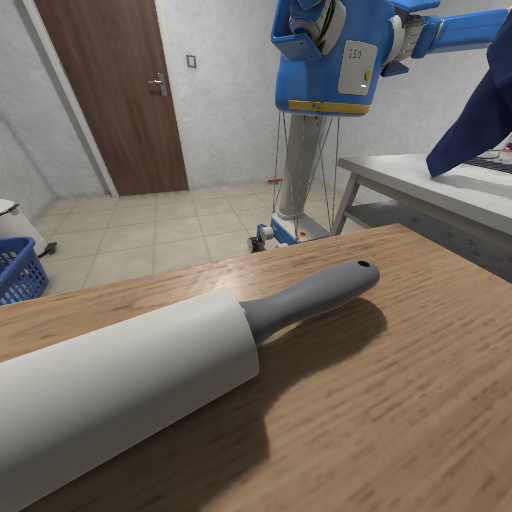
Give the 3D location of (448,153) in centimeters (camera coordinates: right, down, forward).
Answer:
(44.9, -23.9, 43.4)

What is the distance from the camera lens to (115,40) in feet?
4.91

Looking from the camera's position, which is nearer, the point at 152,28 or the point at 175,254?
the point at 175,254

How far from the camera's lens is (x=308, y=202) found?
2.29 metres

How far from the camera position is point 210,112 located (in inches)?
81.82

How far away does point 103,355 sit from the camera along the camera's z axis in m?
0.07

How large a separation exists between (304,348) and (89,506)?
0.395 feet

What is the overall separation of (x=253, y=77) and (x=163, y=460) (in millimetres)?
2819

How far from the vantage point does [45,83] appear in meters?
1.56

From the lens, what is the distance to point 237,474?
3.30 inches

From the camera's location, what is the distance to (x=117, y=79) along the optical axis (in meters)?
1.62

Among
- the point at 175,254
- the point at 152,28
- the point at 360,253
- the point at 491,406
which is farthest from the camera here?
the point at 152,28

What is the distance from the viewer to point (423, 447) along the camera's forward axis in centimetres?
9.3

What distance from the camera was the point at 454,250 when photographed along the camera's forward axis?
1.675ft

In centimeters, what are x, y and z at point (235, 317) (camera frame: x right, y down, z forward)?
(-1.0, 2.9, 8.8)

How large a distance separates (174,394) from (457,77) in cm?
244.8

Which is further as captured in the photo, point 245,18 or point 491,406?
point 245,18

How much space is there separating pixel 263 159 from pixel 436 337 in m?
2.85

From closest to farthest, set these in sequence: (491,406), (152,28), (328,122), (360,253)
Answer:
(491,406) < (360,253) < (152,28) < (328,122)

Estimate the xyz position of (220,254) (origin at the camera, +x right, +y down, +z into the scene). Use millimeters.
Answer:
(-277, -12, 1448)

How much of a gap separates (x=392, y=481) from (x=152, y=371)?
4.64 inches

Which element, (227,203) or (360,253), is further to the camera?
(227,203)

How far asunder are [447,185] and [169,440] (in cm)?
64.5
